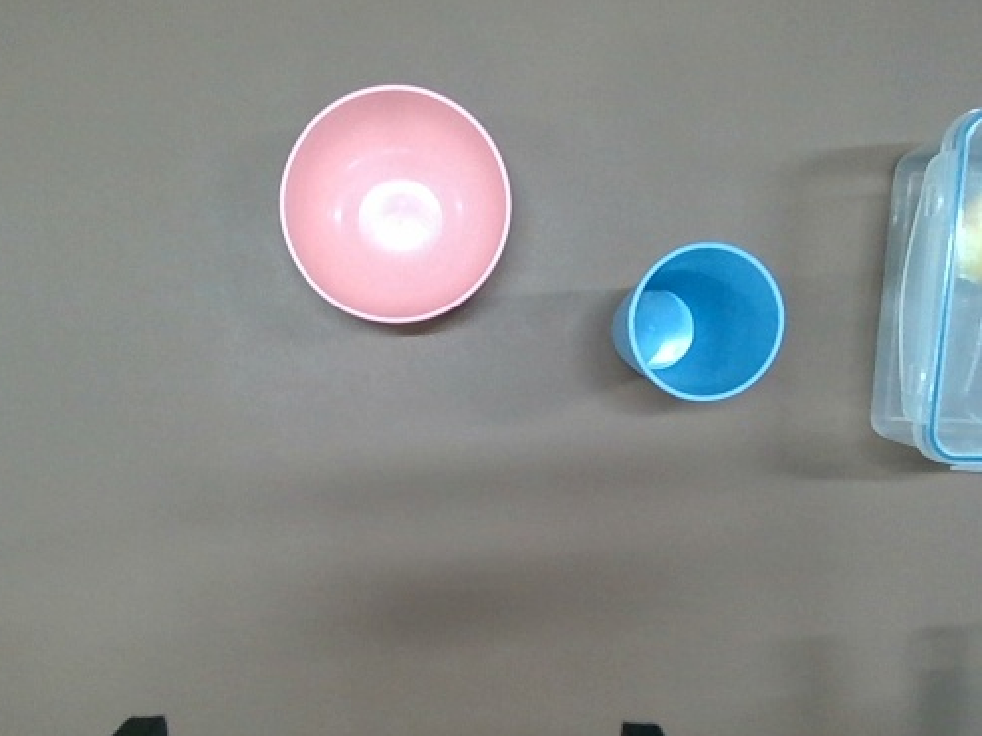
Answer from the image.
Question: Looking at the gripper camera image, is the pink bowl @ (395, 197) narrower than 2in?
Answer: No

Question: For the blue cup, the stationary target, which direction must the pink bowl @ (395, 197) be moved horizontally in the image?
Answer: Right

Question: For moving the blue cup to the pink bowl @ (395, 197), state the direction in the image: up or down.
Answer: Up

